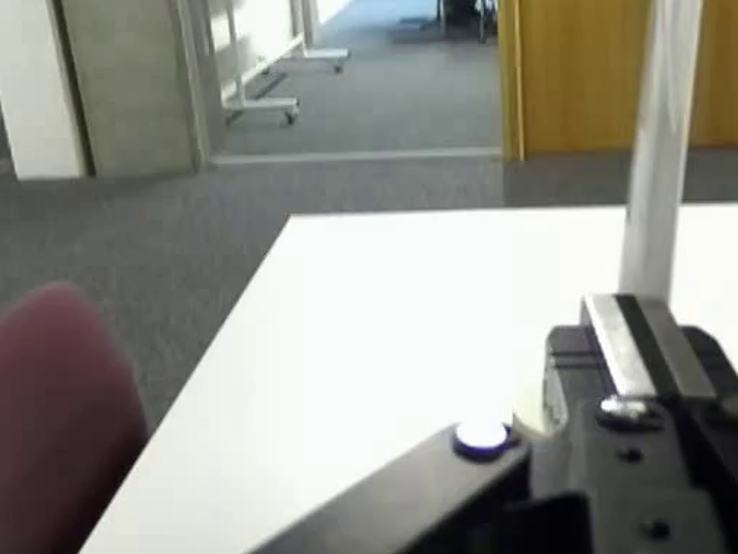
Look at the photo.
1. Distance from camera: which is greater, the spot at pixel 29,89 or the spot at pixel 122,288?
spot at pixel 29,89
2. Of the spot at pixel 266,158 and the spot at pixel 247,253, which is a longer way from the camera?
spot at pixel 266,158
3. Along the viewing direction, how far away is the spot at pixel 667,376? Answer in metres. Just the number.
0.14
